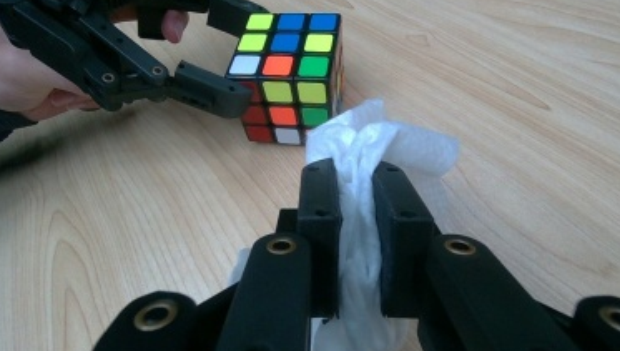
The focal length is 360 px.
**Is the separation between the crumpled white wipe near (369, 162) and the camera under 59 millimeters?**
No

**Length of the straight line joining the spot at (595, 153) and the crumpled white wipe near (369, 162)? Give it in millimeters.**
About 150 millimeters apart.

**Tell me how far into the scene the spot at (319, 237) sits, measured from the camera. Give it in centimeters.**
Maybe 7.6 centimeters.

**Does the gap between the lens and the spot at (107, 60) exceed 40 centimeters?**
No

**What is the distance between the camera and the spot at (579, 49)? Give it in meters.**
It's 0.221 meters away.

